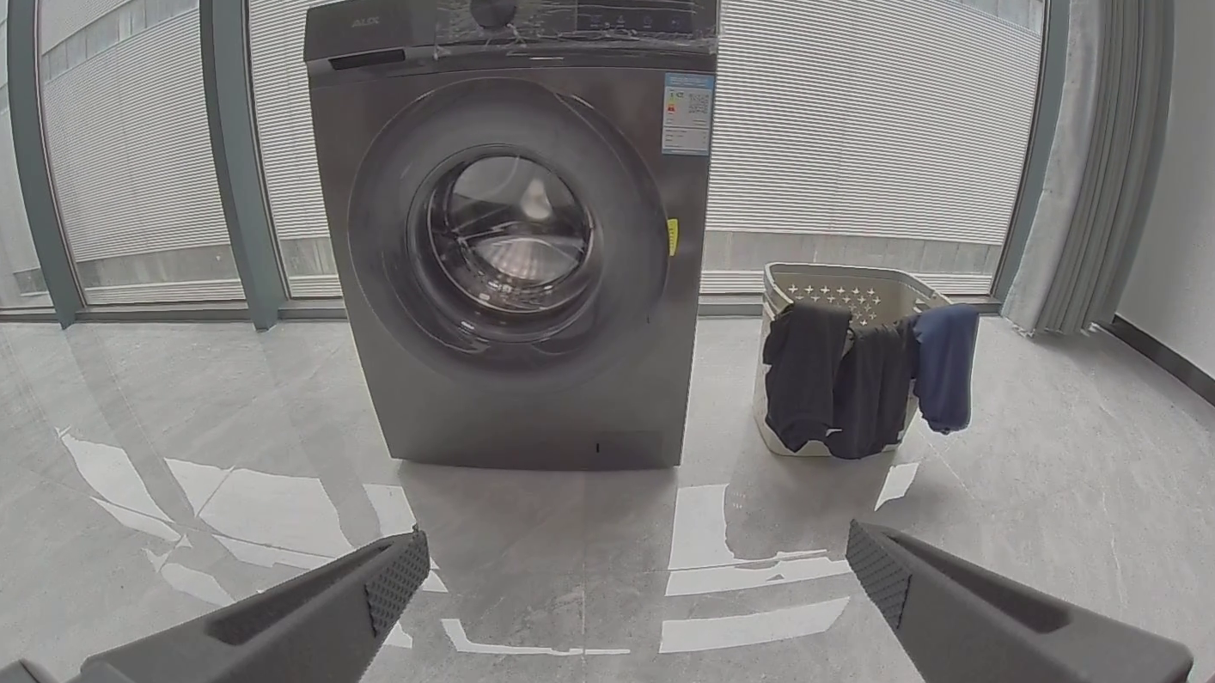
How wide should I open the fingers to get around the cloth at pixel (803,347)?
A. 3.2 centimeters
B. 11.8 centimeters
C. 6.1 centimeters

B

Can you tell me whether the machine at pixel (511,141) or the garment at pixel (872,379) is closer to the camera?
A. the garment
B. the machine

B

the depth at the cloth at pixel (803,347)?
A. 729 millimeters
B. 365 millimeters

A

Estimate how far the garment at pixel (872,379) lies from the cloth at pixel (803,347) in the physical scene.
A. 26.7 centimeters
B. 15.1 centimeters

B

